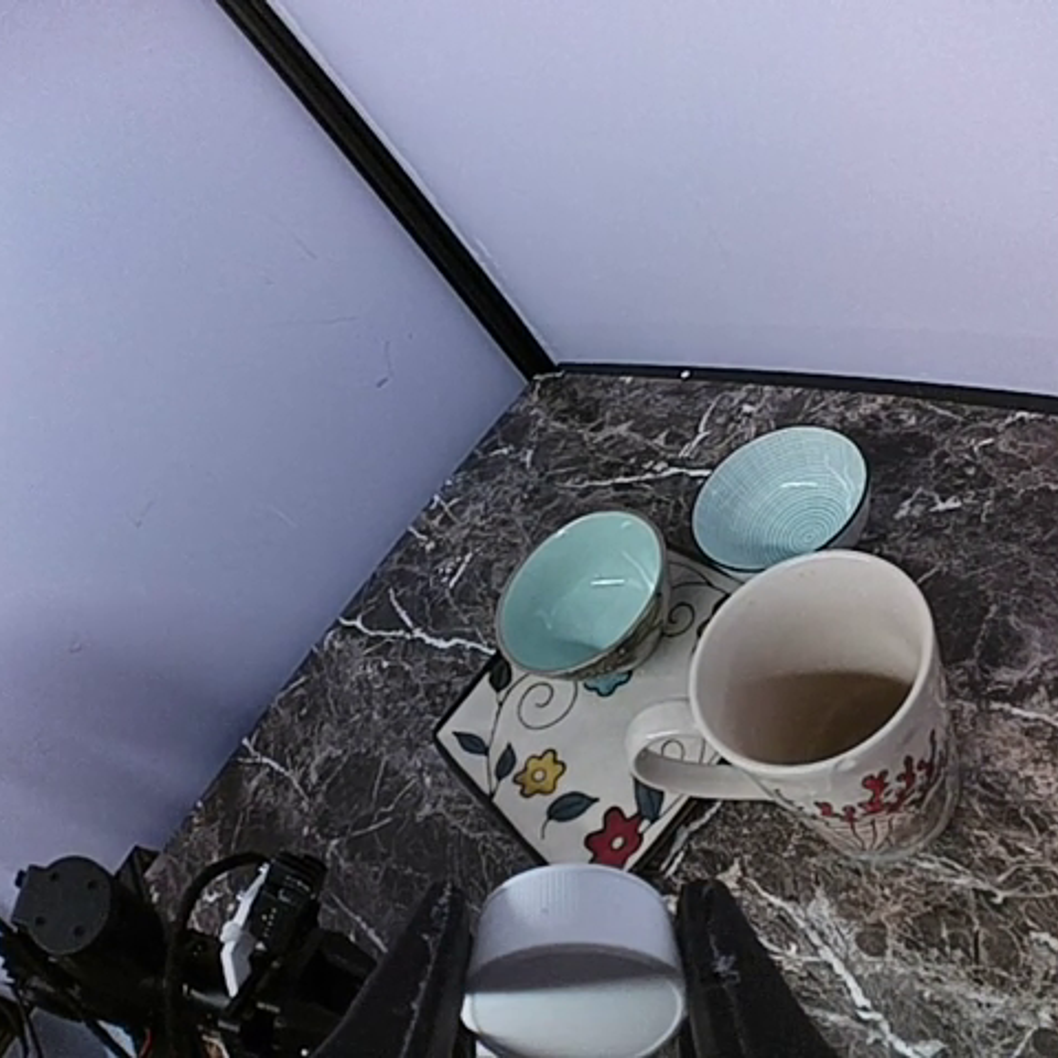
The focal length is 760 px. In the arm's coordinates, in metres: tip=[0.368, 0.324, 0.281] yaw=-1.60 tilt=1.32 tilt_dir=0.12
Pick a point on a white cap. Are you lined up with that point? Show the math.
White cap: pixel (576, 964)
Where the gripper would land, going straight down: (575, 914)
Offset right in the picture ≈ 0.007 m
Offset up in the picture ≈ -0.011 m
Picture right, in the arm's axes = (cos(yaw), sin(yaw)) = (cos(-1.60), sin(-1.60)) = (-0.029, -1.000)
Picture up, in the arm's axes = (-sin(yaw), cos(yaw)) = (1.000, -0.029)
Move = offset right * picture right + offset up * picture up = 0.007 * (-0.029, -1.000) + (-0.011) * (1.000, -0.029) = (-0.011, -0.007) m
Goal = tip + move = (0.368, 0.324) + (-0.011, -0.007) = (0.357, 0.317) m
Distance to move = sqrt((-0.011)^2 + (-0.007)^2) = 0.013 m
Lined up (within 0.02 m)? 0.013 < 0.02, so yes
